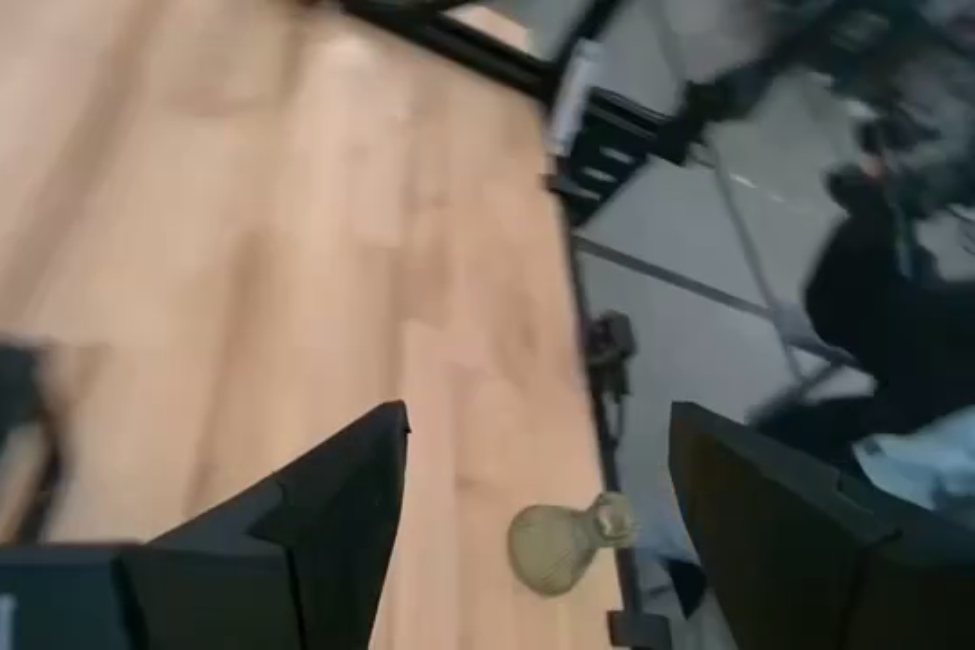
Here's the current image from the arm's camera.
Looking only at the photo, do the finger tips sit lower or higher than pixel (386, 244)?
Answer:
Lower.
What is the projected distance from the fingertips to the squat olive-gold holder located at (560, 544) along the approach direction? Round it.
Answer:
26 centimetres.
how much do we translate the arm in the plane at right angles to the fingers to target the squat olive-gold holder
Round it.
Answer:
Right by 4 centimetres; down by 24 centimetres.
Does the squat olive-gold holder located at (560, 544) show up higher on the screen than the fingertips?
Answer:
No.
